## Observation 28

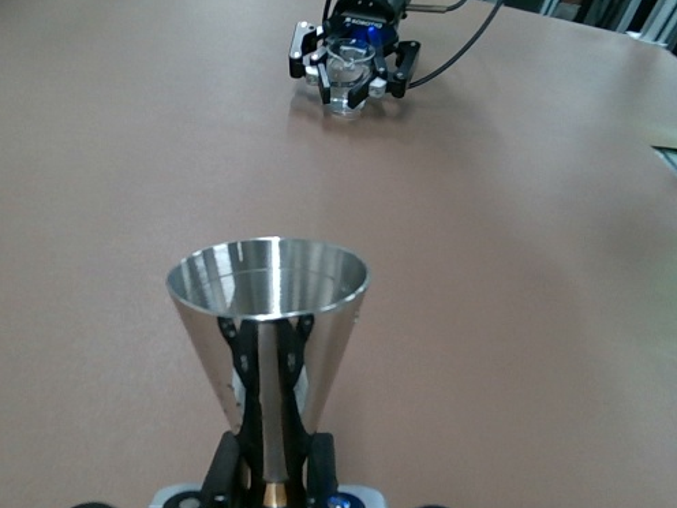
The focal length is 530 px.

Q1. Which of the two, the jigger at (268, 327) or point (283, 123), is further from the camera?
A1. Point (283, 123)

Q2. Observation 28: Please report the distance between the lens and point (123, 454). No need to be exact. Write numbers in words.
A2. Ten inches

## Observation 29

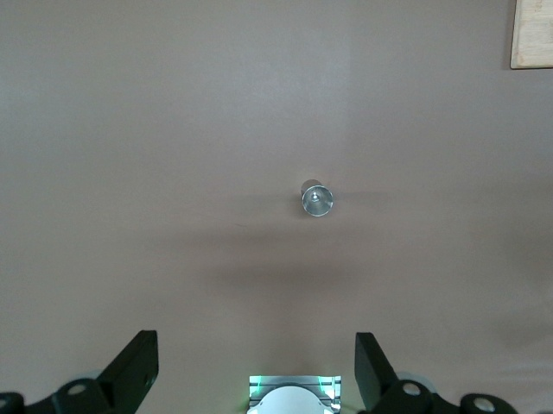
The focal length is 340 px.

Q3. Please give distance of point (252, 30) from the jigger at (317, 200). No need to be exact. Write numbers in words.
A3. Twelve inches

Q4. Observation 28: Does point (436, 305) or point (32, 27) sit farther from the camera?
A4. Point (32, 27)

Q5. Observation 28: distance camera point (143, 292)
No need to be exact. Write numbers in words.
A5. Thirteen inches

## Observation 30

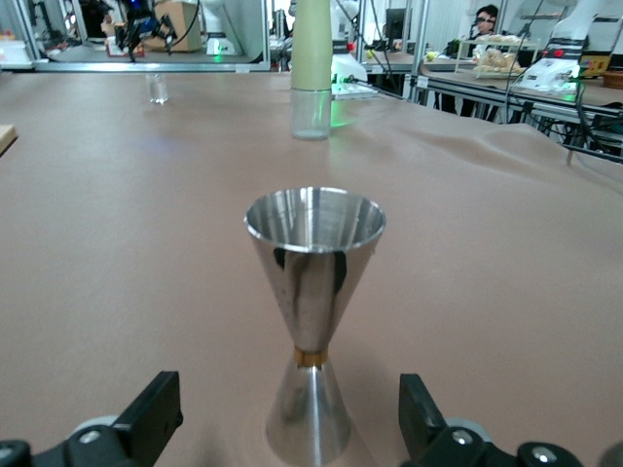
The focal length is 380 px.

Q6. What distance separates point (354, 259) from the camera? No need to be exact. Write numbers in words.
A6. Five inches

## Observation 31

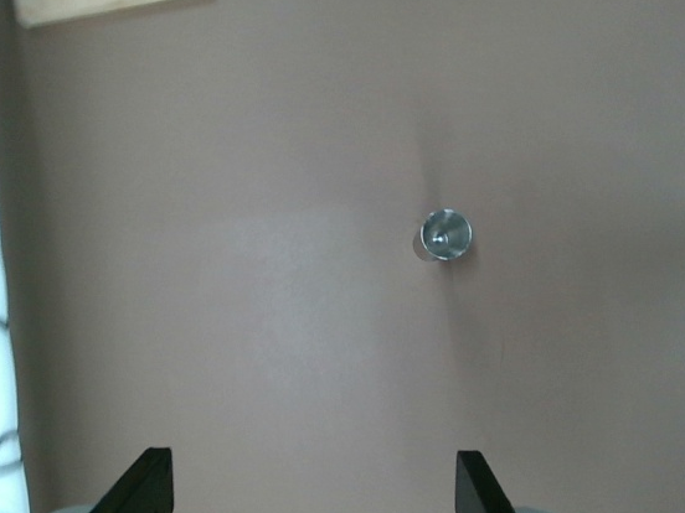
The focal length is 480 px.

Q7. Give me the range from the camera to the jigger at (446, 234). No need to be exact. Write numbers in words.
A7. Twenty-two inches

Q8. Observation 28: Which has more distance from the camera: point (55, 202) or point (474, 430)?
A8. Point (55, 202)

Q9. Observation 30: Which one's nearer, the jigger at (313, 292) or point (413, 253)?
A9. The jigger at (313, 292)

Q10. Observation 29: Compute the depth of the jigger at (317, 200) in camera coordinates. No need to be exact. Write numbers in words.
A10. Twenty-three inches

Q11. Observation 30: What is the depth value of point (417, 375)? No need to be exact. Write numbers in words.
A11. Six inches

